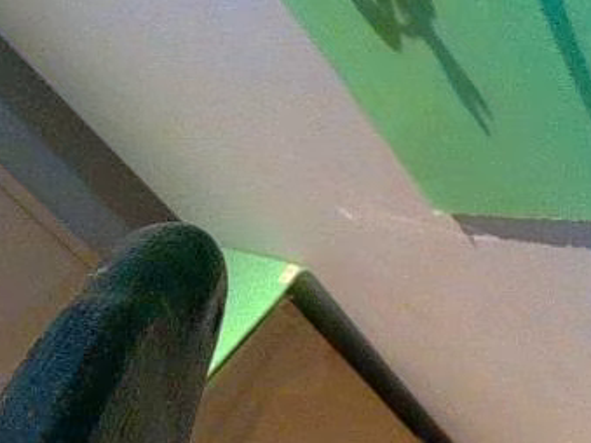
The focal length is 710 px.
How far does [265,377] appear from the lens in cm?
81.3

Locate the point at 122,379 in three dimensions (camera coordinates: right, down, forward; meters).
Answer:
(-0.016, 0.015, 0.070)

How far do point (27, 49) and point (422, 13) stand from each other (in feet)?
2.69

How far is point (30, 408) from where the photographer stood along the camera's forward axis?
0.07 meters

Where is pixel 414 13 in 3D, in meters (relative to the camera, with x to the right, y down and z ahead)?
(0.048, -0.084, 0.281)

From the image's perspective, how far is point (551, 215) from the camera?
316mm

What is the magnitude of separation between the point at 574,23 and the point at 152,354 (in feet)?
0.65

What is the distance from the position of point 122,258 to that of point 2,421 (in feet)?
0.09

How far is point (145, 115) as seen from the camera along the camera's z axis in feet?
2.76

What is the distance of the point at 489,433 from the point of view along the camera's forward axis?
77.2cm

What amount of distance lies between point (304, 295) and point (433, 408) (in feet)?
0.67

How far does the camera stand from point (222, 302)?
0.10 meters

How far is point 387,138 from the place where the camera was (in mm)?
377

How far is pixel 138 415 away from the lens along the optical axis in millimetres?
73

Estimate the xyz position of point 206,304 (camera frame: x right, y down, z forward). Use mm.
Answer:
(-11, 11, 93)

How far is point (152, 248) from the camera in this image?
0.09 metres
